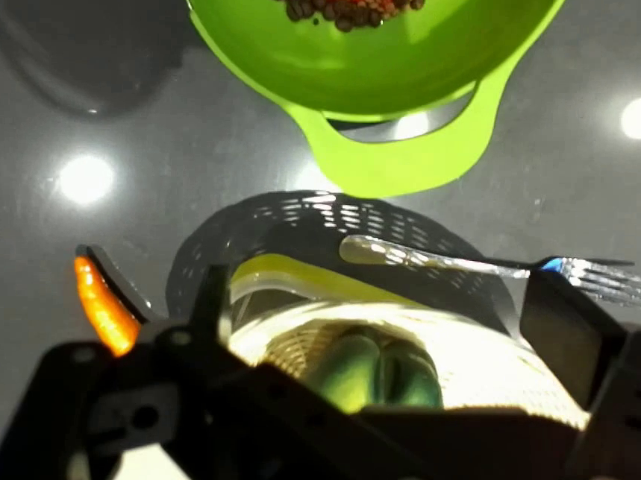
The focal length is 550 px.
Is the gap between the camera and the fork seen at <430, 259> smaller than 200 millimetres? no
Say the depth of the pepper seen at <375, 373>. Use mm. 255 millimetres
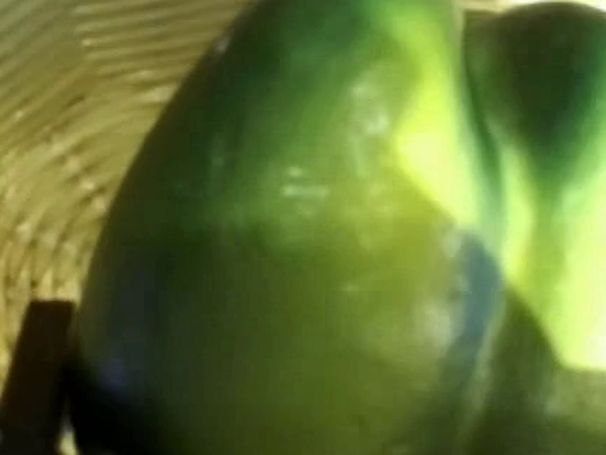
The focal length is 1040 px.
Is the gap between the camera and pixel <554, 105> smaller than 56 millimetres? no
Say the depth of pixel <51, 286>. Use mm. 219 millimetres
